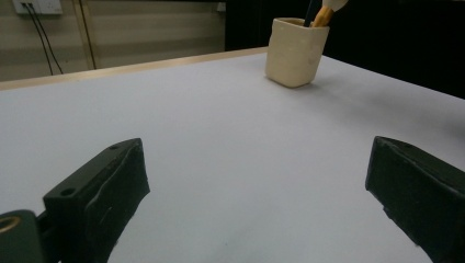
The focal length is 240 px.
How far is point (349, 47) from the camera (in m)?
1.001
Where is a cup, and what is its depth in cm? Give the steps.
Location: (296, 50)
Edge pixels: (269, 46), (319, 59)
Apparent span = √((319 - 269)² + (59 - 46)²) = 52 px
Real span ≈ 9.4 cm
Distance = focal length × real span / apparent span = 240 × 9.4 / 52 = 43.4 cm
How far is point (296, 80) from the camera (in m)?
0.434
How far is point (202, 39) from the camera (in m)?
1.768
